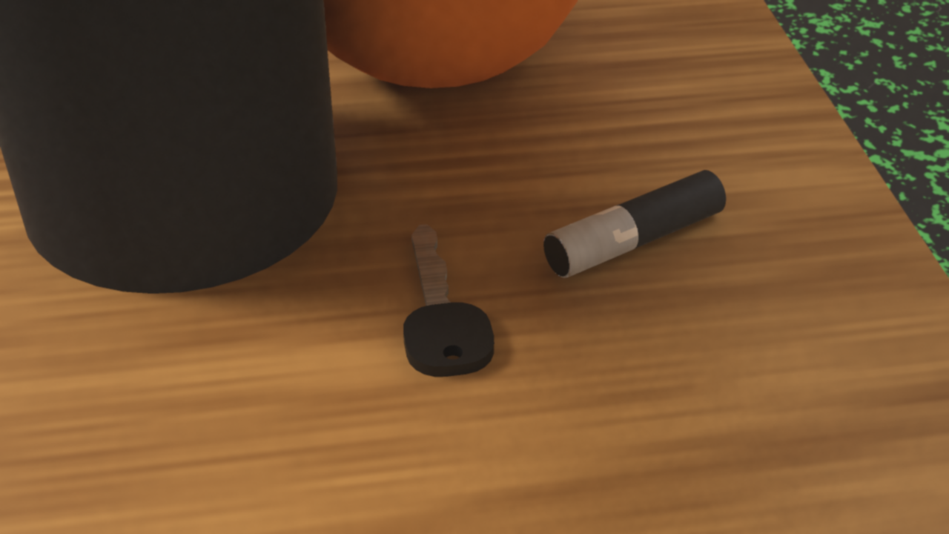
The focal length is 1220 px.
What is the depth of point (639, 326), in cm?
25.6
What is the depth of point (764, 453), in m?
0.231
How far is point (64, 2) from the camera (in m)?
0.216
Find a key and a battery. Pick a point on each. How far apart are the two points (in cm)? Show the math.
Key: at (443, 320), depth: about 25.2 cm
Battery: at (634, 223), depth: about 26.7 cm
Difference in the image plane: about 4.6 cm
Depth difference = 26.7 - 25.2 = 1.5 cm
Distance = sqrt(difference in the image plane^2 + depth difference^2) = sqrt(4.6^2 + 1.5^2) = 4.8 cm
